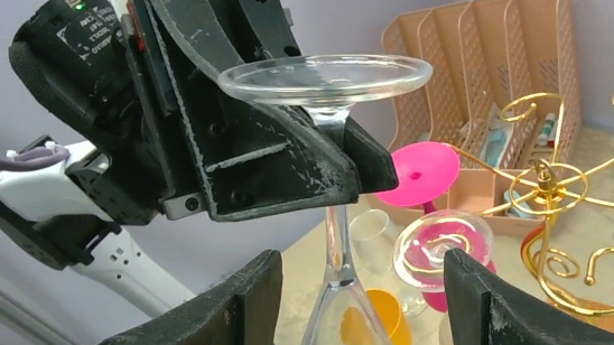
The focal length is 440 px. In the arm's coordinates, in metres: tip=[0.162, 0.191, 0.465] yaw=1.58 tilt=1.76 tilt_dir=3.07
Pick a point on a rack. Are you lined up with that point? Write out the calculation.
Rack: pixel (547, 194)
Where the gripper would land if lowered straight down: below the image
Error right in the image ≈ 0.090 m
Error up in the image ≈ 0.154 m
Image right, in the arm's axes = (cos(yaw), sin(yaw)) = (cos(1.58), sin(1.58)) = (-0.009, 1.000)
Image up, in the arm's axes = (-sin(yaw), cos(yaw)) = (-1.000, -0.009)
Move = error right × image right + error up × image up = 0.090 × (-0.009, 1.000) + 0.154 × (-1.000, -0.009) = (-0.155, 0.089) m
New position = tip + move = (0.162, 0.191) + (-0.155, 0.089) = (0.007, 0.280) m
Distance to move = √((-0.155)² + 0.089²) = 0.179 m
Lined up (within 0.02 m)? 0.179 ≥ 0.02, so no
